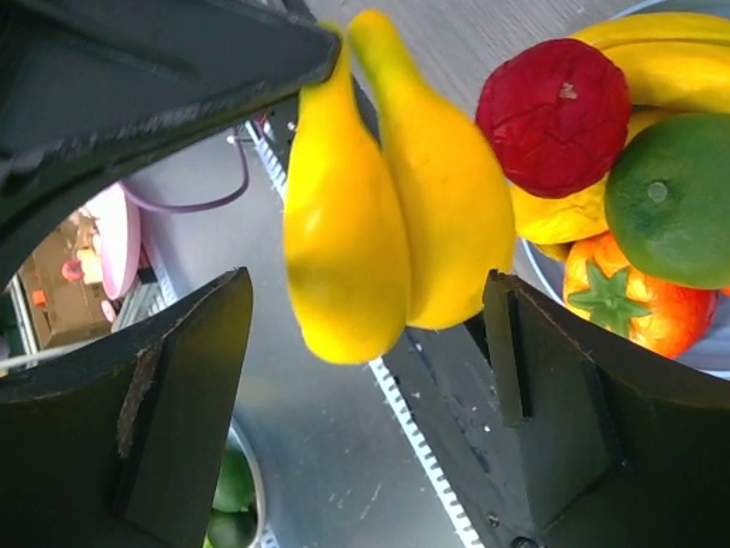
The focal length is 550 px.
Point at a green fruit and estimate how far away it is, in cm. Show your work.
Position in the image: (703, 198)
Edges: (700, 287), (711, 113)
Span in the image = √((711 − 700)² + (287 − 113)²) = 174 px
True span ≈ 6.8 cm
Depth = focal length × true span / span in the image = 550 × 6.8 / 174 = 21.5 cm
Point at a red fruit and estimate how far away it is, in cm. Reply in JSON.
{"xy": [554, 115], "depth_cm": 21.7}
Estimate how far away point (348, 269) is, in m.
0.141
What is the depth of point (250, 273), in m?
0.667
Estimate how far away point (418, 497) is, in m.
0.498
